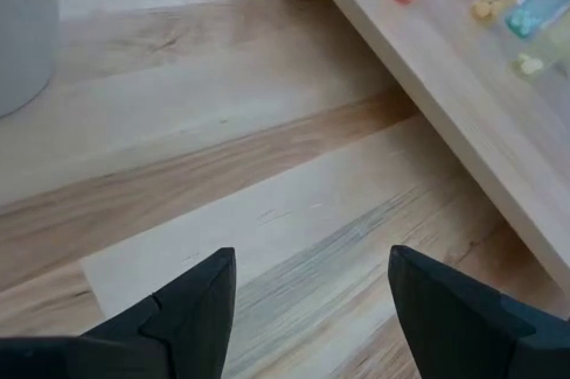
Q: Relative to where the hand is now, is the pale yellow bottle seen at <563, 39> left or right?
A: right
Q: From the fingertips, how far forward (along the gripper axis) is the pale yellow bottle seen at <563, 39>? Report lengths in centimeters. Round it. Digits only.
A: 18
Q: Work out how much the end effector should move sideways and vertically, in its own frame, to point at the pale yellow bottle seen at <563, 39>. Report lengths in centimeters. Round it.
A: right by 18, up by 7
